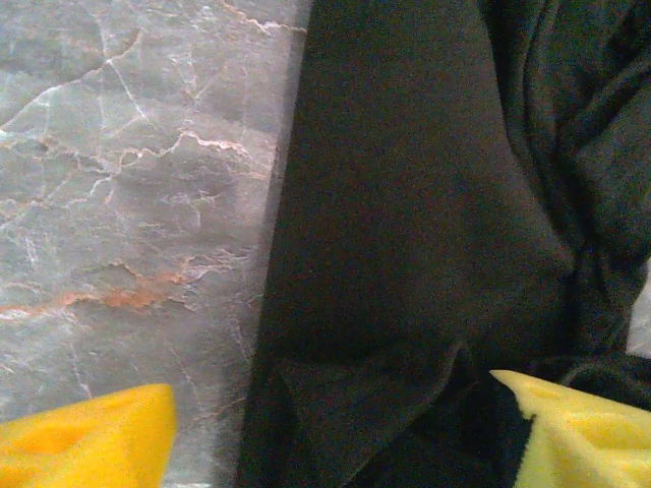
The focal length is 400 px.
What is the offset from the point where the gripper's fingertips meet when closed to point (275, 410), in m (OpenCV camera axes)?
(-0.013, 0.009, 0.012)

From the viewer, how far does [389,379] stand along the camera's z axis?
3.98 inches

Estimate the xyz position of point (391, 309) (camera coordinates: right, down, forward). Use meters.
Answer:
(0.021, 0.020, 0.121)

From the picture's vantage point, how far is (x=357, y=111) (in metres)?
0.114

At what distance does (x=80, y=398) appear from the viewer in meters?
0.114

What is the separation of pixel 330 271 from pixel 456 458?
5.7cm

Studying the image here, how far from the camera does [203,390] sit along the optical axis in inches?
4.91

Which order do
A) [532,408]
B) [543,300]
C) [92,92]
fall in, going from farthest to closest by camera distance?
[543,300]
[92,92]
[532,408]

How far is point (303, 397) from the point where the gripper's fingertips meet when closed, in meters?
0.006

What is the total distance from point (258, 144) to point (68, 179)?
5.2 cm

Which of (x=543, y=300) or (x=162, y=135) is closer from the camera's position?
(x=162, y=135)

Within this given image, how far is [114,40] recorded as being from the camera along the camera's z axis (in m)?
0.105

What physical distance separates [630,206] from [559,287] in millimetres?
32

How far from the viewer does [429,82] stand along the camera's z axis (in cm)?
11.1

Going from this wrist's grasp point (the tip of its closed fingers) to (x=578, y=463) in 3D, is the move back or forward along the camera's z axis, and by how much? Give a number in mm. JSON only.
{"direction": "back", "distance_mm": 30}

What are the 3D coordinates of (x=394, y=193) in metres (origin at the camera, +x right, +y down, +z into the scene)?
(0.022, -0.015, 0.118)

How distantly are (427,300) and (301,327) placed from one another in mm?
40

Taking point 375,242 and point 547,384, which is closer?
point 547,384

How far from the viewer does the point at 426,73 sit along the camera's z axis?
11.1 cm

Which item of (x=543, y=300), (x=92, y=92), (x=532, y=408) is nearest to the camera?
(x=532, y=408)

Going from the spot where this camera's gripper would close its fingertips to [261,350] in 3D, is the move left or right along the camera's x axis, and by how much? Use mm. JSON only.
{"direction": "left", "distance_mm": 19}

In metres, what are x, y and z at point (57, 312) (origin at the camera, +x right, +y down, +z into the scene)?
(-0.072, 0.019, 0.109)

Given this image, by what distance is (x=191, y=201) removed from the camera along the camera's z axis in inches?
4.59

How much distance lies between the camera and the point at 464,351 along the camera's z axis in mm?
122

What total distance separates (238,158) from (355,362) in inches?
2.74

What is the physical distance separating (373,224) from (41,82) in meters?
0.096

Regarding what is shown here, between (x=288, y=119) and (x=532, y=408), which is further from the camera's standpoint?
(x=288, y=119)
